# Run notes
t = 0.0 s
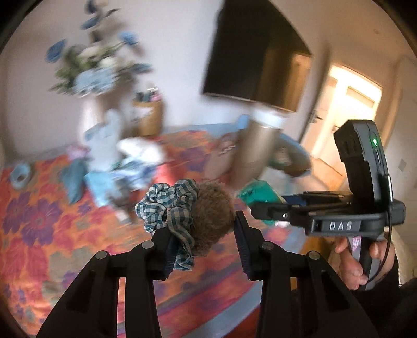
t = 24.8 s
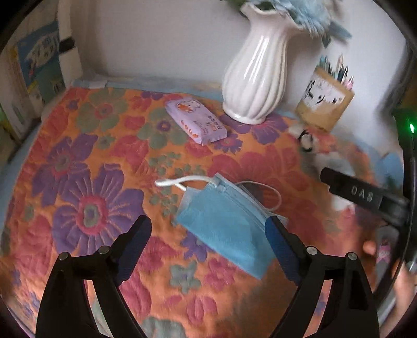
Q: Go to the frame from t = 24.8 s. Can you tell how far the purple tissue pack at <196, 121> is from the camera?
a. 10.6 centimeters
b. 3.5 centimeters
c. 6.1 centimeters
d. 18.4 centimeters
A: d
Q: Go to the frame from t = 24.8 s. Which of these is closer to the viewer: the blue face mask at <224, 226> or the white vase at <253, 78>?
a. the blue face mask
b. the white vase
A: a
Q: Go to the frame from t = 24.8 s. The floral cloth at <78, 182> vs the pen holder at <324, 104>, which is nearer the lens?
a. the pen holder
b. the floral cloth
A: b
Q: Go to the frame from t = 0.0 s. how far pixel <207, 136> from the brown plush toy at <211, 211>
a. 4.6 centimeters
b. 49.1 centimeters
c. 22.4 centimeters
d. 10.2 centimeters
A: b
